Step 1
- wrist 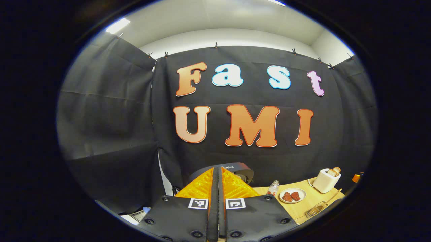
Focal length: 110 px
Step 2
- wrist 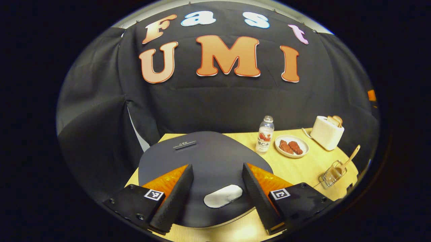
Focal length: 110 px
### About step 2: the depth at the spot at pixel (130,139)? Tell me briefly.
It's roughly 0.687 meters from the lens.

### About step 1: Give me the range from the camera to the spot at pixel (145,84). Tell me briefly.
Its depth is about 0.763 meters.

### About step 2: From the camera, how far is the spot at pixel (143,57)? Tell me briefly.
About 0.468 meters from the camera.

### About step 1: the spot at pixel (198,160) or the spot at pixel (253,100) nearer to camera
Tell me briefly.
That's the spot at pixel (253,100).

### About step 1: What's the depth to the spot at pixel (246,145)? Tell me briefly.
It's 0.678 meters away.

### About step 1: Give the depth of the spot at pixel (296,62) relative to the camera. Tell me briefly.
The camera is 0.595 meters from the spot at pixel (296,62).

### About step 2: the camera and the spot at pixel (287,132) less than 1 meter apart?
Yes

